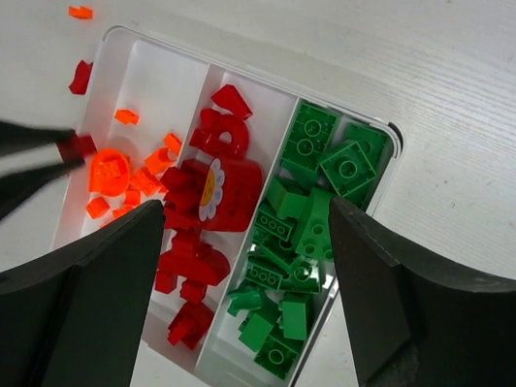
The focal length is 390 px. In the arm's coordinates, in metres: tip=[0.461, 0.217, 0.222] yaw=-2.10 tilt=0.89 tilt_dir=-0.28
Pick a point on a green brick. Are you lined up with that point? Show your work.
Green brick: at (286, 197)
Going straight down, the gripper lands at: (313, 176)
Gap right in the image ~ -0.016 m
Gap up in the image ~ -0.014 m
Image right, in the arm's axes = (cos(yaw), sin(yaw)) = (cos(-2.10), sin(-2.10)) = (-0.505, -0.863)
Image up, in the arm's axes = (-sin(yaw), cos(yaw)) = (0.863, -0.505)
Move = gap right * image right + gap up * image up = -0.016 * (-0.505, -0.863) + (-0.014) * (0.863, -0.505) = (-0.004, 0.021) m
Target = tip + move = (0.461, 0.217) + (-0.004, 0.021) = (0.457, 0.238) m
Length of the move = sqrt((-0.004)**2 + 0.021**2) = 0.021 m
Lined up (within 0.02 m)? 0.021 >= 0.02, so no
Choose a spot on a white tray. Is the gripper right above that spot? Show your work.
White tray: at (156, 79)
Going straight down, the gripper lands at: (313, 176)
Gap right in the image ~ -0.151 m
Gap up in the image ~ 0.090 m
Image right, in the arm's axes = (cos(yaw), sin(yaw)) = (cos(-2.10), sin(-2.10)) = (-0.505, -0.863)
Image up, in the arm's axes = (-sin(yaw), cos(yaw)) = (0.863, -0.505)
Move = gap right * image right + gap up * image up = -0.151 * (-0.505, -0.863) + 0.090 * (0.863, -0.505) = (0.154, 0.085) m
Target = tip + move = (0.461, 0.217) + (0.154, 0.085) = (0.615, 0.302) m
Length of the move = sqrt(0.154**2 + 0.085**2) = 0.176 m
Lined up (within 0.02 m)? 0.176 >= 0.02, so no
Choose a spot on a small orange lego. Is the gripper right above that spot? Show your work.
Small orange lego: at (124, 115)
Going straight down, the gripper lands at: (313, 176)
Gap right in the image ~ -0.179 m
Gap up in the image ~ 0.055 m
Image right, in the arm's axes = (cos(yaw), sin(yaw)) = (cos(-2.10), sin(-2.10)) = (-0.505, -0.863)
Image up, in the arm's axes = (-sin(yaw), cos(yaw)) = (0.863, -0.505)
Move = gap right * image right + gap up * image up = -0.179 * (-0.505, -0.863) + 0.055 * (0.863, -0.505) = (0.138, 0.127) m
Target = tip + move = (0.461, 0.217) + (0.138, 0.127) = (0.599, 0.344) m
Length of the move = sqrt(0.138**2 + 0.127**2) = 0.188 m
Lined up (within 0.02 m)? 0.188 >= 0.02, so no
